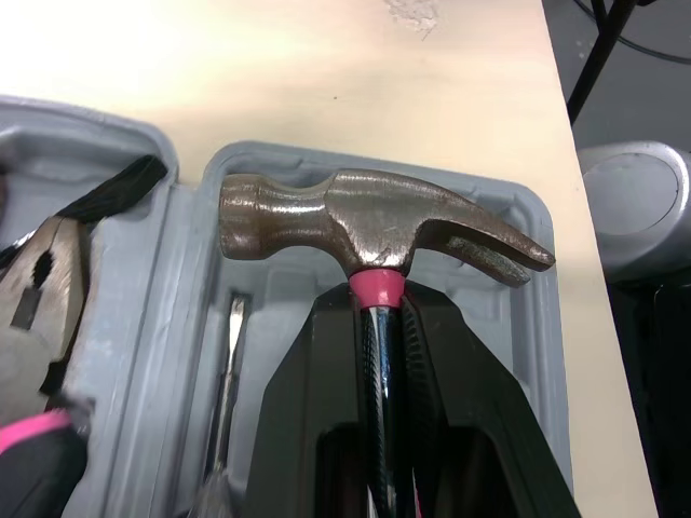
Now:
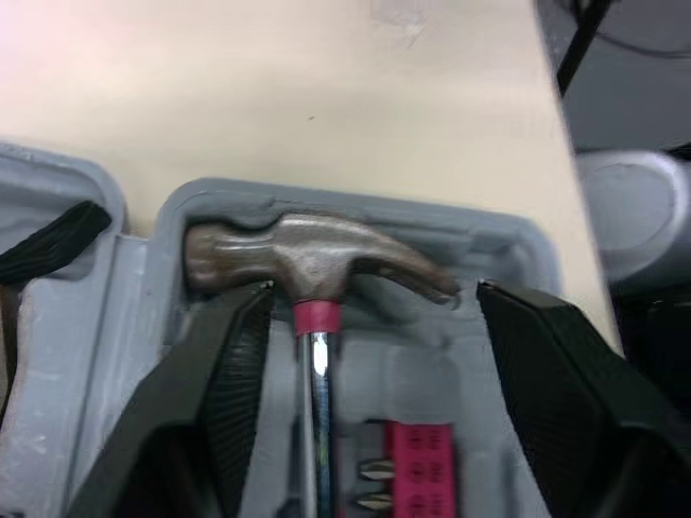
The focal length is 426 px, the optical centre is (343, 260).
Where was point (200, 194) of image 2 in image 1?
[240, 153]
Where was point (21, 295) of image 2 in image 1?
[94, 230]
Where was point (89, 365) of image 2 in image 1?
[146, 288]
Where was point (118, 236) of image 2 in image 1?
[172, 186]
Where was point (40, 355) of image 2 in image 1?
[108, 278]
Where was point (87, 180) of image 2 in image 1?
[148, 140]
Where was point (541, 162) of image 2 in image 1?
[542, 138]
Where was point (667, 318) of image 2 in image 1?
[671, 299]
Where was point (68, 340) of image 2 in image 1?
[130, 268]
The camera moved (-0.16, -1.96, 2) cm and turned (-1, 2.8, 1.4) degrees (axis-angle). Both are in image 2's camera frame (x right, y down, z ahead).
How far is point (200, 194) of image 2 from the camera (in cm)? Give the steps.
Match in image 1: (240, 153)
Lens distortion: small
Corrected for the turn = (240, 153) rotated by (1, -2.8, -1.4) degrees = (214, 146)
Parallax in y = 146 - 194 = -48 px
Pixels from centre = 146 - 260 = -114 px
Depth = (focal length · move down - pixels from centre · move ahead) / parallax = (426 · (-1.96) - (-114) · 2) / (-48) = (-834.96 - (-228)) / (-48) = -606.96 / (-48) = 12.6 cm
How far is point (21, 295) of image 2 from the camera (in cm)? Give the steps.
Match in image 1: (94, 230)
Lens distortion: small
Corrected for the turn = (94, 230) rotated by (1, -2.8, -1.4) degrees = (64, 228)
Parallax in y = 228 - 295 = -67 px
Pixels from centre = 228 - 260 = -32 px
Depth = (focal length · move down - pixels from centre · move ahead) / parallax = (426 · (-1.96) - (-32) · 2) / (-67) = (-834.96 - (-64)) / (-67) = -770.96 / (-67) = 11.5 cm
